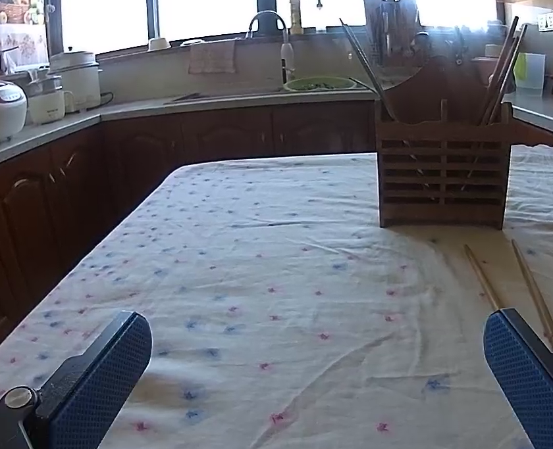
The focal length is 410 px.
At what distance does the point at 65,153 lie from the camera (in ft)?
4.247

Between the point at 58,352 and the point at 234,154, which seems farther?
the point at 234,154

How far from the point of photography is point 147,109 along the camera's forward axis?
1479mm

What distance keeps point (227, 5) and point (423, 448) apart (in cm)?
225.4

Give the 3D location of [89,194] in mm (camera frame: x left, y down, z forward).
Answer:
(728, -104, 1457)

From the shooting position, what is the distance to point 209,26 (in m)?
2.034

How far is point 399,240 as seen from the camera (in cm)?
39.6

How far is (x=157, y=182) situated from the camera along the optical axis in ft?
5.252

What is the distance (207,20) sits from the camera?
6.629 feet

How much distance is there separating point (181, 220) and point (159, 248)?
79 millimetres

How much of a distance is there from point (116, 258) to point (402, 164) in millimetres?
318

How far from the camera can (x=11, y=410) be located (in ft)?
0.205

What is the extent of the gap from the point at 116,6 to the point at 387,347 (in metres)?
2.431

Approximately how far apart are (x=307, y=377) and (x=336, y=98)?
51.42 inches

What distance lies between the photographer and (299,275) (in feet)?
1.160

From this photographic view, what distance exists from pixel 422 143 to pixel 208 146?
122.0cm

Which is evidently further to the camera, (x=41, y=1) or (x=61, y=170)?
(x=41, y=1)

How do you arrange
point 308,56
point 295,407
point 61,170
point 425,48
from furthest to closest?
point 308,56, point 425,48, point 61,170, point 295,407

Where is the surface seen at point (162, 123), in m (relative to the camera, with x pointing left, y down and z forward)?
(0.447, -0.382, 1.498)

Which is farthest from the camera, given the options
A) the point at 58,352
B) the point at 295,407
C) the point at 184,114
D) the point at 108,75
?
the point at 108,75

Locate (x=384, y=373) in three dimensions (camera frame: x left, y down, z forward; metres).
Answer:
(-0.064, 0.092, 0.232)

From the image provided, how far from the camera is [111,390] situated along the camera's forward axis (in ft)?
0.283

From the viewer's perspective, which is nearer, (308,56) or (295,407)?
(295,407)
